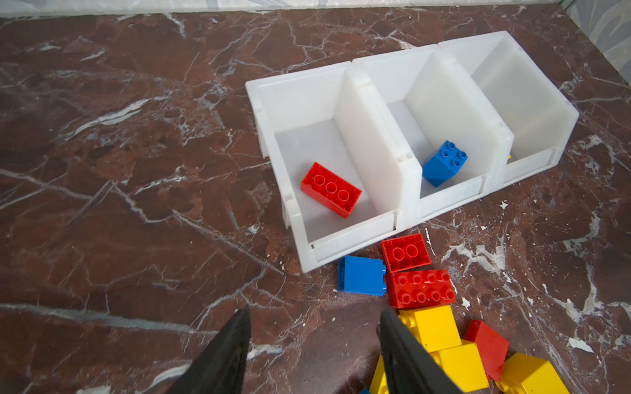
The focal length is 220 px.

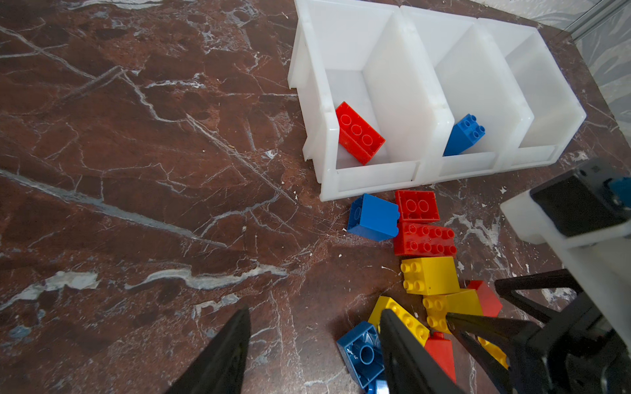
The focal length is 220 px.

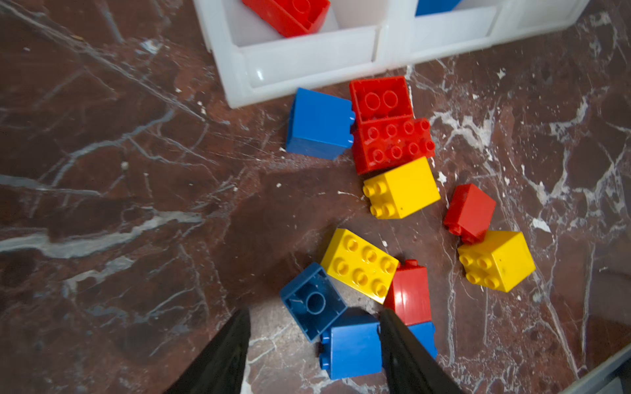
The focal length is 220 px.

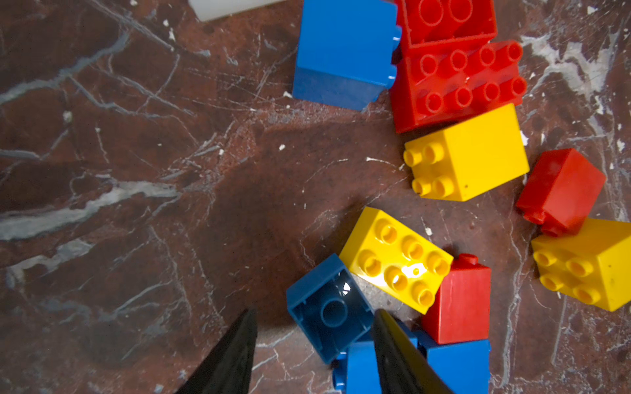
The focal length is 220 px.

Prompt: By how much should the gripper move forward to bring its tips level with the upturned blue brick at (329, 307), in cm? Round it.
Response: 1 cm

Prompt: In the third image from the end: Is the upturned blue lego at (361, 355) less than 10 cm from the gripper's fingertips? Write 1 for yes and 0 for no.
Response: 0

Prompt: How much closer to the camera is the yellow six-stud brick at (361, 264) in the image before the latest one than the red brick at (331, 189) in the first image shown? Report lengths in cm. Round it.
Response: 10 cm

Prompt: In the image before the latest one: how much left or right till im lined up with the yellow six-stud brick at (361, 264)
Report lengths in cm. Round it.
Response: right by 3 cm

